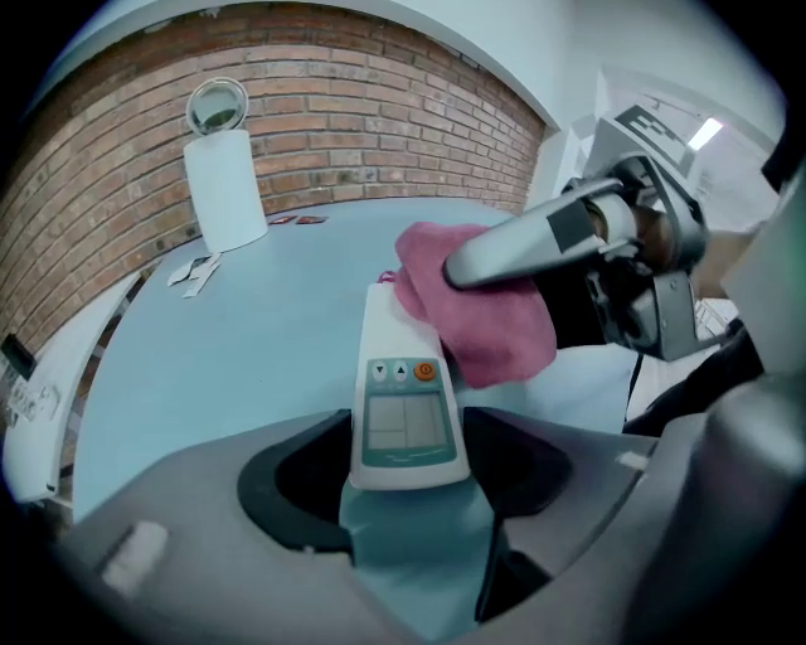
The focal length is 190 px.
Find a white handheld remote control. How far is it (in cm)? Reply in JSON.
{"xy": [407, 431], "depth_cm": 8.1}
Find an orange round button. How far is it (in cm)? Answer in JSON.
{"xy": [423, 371], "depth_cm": 9.9}
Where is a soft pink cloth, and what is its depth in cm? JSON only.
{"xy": [496, 330], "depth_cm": 9.6}
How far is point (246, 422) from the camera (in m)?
0.089
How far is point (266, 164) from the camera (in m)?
0.377
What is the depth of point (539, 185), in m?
1.145
